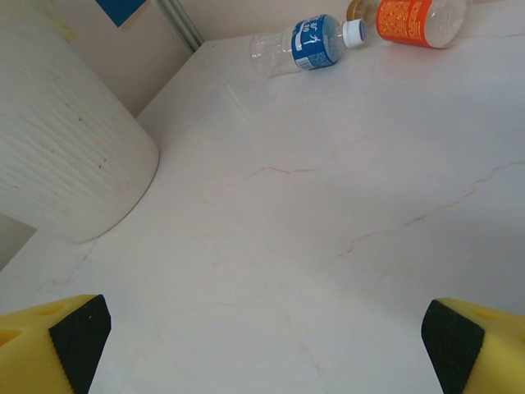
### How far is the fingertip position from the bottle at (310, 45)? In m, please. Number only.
0.406

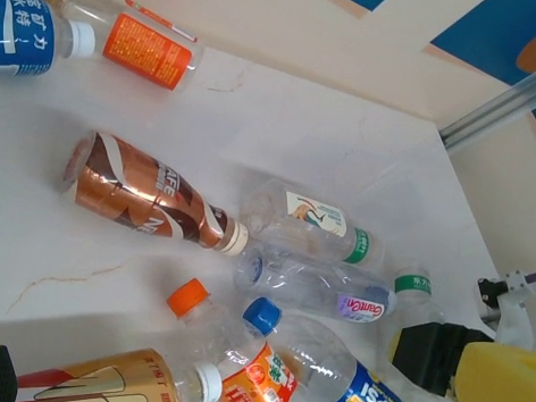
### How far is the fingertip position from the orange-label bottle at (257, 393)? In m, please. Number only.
0.242

